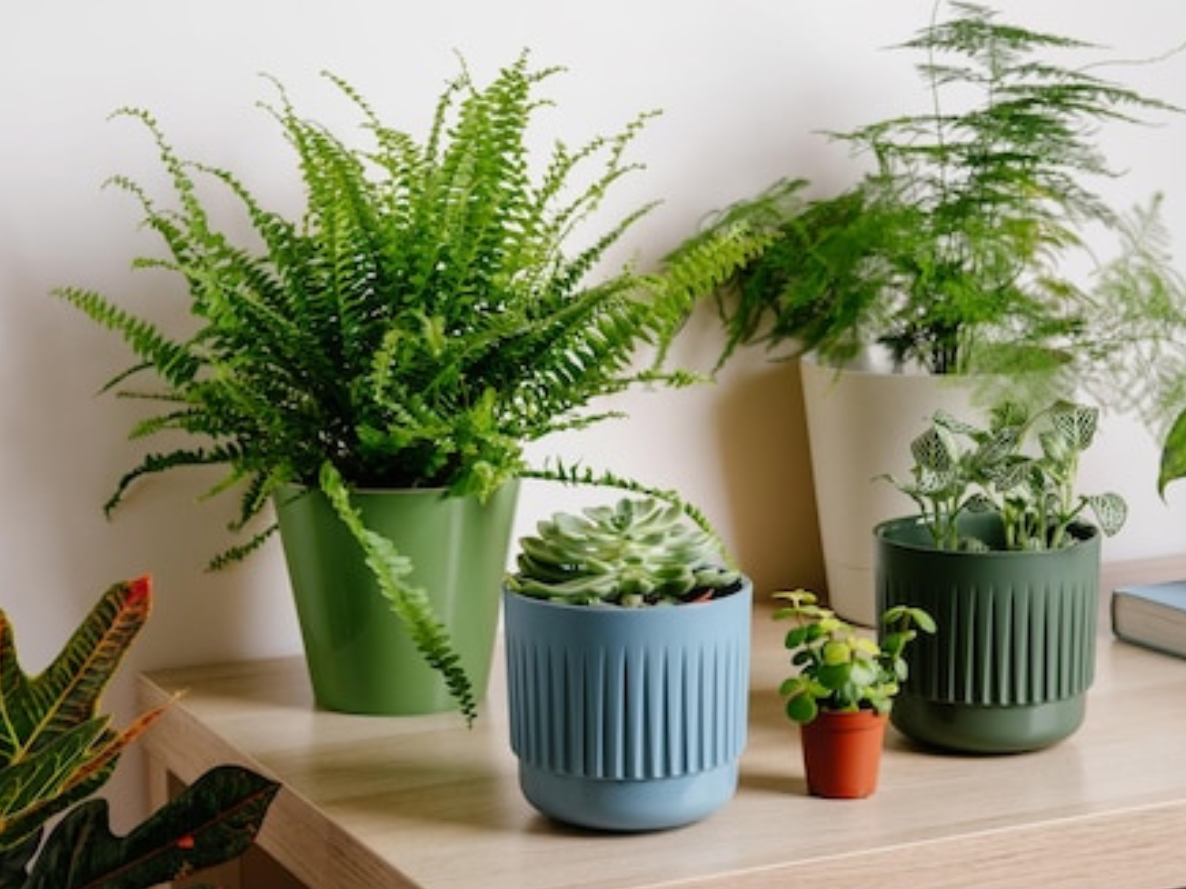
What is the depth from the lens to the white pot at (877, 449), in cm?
146.7
